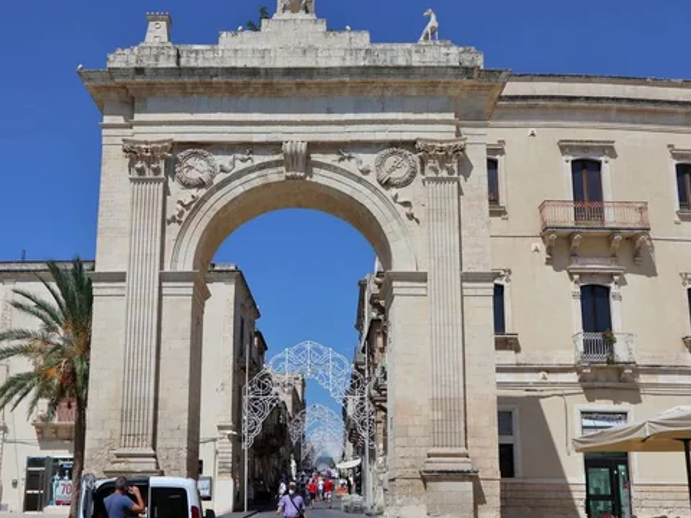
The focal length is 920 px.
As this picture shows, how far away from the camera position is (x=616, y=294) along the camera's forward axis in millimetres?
27681

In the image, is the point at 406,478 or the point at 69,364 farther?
the point at 69,364

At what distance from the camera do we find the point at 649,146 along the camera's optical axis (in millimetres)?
28947

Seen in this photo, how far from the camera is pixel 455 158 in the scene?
20959mm

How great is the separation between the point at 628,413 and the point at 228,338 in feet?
72.1

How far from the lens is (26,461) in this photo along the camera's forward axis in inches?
1585

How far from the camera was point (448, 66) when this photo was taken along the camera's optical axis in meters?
20.8

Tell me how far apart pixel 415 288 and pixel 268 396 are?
72.0 ft

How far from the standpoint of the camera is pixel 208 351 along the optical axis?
144ft

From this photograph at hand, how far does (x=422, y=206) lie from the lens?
20845 mm

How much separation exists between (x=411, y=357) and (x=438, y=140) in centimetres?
496

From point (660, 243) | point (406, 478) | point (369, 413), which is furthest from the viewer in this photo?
point (369, 413)

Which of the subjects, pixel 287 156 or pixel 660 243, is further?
pixel 660 243

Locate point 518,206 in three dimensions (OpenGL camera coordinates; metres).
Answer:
(5.30, 1.61, -28.28)

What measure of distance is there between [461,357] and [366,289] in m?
32.1

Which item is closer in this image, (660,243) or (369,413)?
(660,243)

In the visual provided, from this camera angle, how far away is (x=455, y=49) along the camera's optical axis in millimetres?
21222

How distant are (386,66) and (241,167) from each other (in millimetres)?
4017

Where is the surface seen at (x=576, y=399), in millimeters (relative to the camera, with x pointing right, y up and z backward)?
(6721, -4087, -26885)

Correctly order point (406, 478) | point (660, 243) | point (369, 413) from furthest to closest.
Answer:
point (369, 413) > point (660, 243) > point (406, 478)

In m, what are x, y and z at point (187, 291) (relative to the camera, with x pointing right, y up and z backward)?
(-3.53, -0.72, -20.42)

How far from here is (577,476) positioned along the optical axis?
26.3m

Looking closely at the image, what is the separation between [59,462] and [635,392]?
83.5 feet
